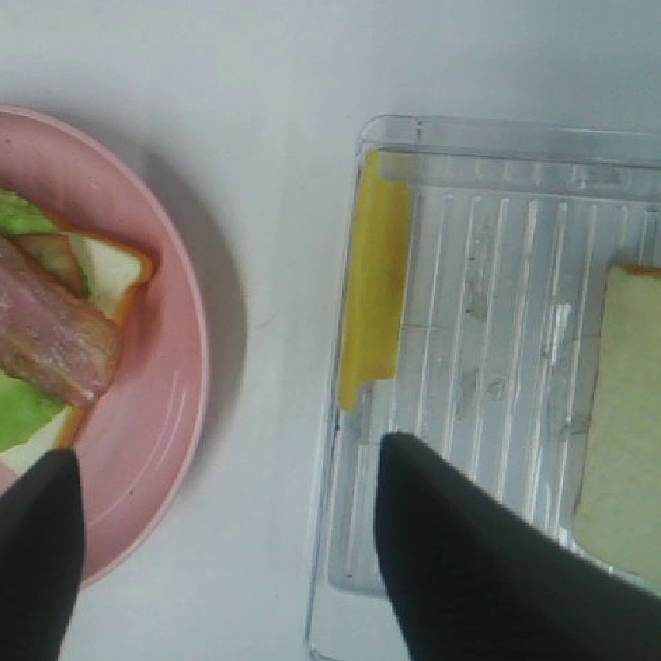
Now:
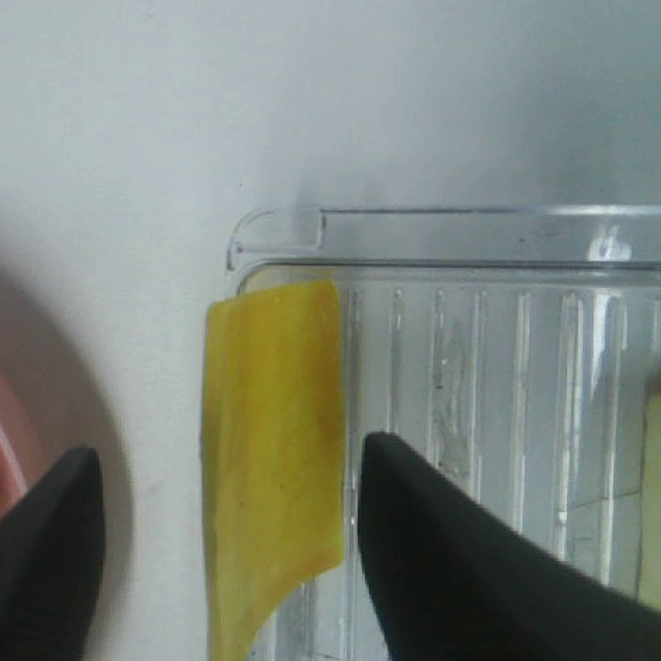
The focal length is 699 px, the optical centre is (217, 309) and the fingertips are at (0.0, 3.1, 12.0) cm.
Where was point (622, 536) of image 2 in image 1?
[585, 365]
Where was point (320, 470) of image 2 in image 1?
[386, 310]
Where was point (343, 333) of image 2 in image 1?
[410, 218]
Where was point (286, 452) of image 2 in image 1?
[369, 292]
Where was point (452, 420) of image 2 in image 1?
[478, 282]
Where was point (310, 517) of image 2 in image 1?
[378, 340]
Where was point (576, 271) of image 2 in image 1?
[569, 184]
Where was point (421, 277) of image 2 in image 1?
[467, 183]
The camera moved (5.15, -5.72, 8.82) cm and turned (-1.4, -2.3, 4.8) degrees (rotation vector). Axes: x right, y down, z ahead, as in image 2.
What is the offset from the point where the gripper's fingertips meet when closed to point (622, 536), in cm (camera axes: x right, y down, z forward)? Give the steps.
In image 1: (585, 365)
Lens distortion: small
Without the rotation = (585, 365) rotated by (1.4, 2.3, -4.8) degrees = (624, 316)
Shift in y = 316 - 536 = -220 px
Pixels from centre = 316 - 309 = 7 px
Depth = (focal length * move down - pixels from centre * move ahead) / shift = (699 * (-5.72) - 7 * 8.82) / (-220) = (-3998.28 - 61.74) / (-220) = -4060.02 / (-220) = 18.5 cm
Right of the camera ~ 10.6 cm
Down from the camera ~ 5.9 cm
Offset = (right, down, depth) - fingertips = (10.6, 5.9, 18.5) - (0.0, 3.1, 12.0) = (10.6, 2.8, 6.5) cm
Between the fingers? no
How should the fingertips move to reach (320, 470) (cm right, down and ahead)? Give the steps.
In image 1: (386, 310)
Lens distortion: small
Without the rotation = (386, 310) rotated by (1.4, 2.3, -4.8) degrees = (415, 277)
Shift in y = 277 - 470 = -193 px
Pixels from centre = 277 - 309 = -32 px
Depth = (focal length * move down - pixels from centre * move ahead) / shift = (699 * (-5.72) - (-32) * 8.82) / (-193) = (-3998.28 - (-282.24)) / (-193) = -3716.04 / (-193) = 19.3 cm
Right of the camera = (x - centre x) * depth / focal length = (320 - 217) * 19.3 / 699 = 2.8 cm
Down from the camera = (y - centre y) * depth / focal length = (470 - 309) * 19.3 / 699 = 4.4 cm
Offset = (right, down, depth) - fingertips = (2.8, 4.4, 19.3) - (0.0, 3.1, 12.0) = (2.8, 1.3, 7.3) cm
Between the fingers? no
